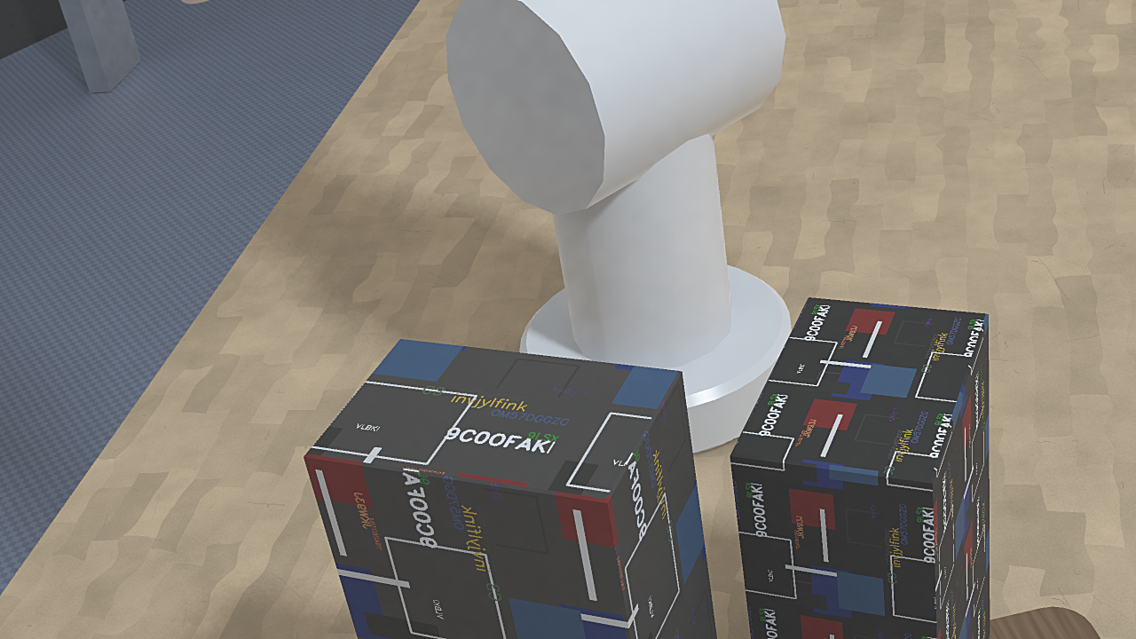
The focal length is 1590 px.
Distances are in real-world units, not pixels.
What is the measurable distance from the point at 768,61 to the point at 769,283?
0.194 metres

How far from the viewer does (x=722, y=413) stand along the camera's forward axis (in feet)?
2.485

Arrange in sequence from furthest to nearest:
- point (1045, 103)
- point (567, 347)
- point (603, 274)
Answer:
point (1045, 103) → point (567, 347) → point (603, 274)

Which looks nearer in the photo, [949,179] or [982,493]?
[982,493]

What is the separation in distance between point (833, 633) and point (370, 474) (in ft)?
0.550

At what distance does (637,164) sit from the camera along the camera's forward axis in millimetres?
692

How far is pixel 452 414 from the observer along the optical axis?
0.492m

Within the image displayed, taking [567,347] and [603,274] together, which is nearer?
[603,274]

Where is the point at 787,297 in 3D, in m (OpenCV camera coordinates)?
(0.121, -0.012, 0.872)

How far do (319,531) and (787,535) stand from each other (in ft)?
1.030

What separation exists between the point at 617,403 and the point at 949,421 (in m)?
0.107

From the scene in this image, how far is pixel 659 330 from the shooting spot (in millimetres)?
759

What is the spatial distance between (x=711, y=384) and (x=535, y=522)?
0.998 feet

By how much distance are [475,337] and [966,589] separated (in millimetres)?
385

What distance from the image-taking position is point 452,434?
48.3cm

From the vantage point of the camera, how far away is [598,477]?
455 millimetres

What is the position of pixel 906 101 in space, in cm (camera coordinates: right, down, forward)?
(22.3, -14.4, 104.9)

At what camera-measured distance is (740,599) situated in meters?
0.681

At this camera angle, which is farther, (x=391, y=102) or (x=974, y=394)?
(x=391, y=102)

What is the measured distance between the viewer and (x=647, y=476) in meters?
0.474

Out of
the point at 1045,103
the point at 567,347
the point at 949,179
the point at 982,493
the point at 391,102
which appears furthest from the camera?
the point at 391,102

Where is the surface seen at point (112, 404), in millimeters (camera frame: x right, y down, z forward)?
(-617, 115, 2153)

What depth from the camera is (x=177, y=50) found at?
3.224m
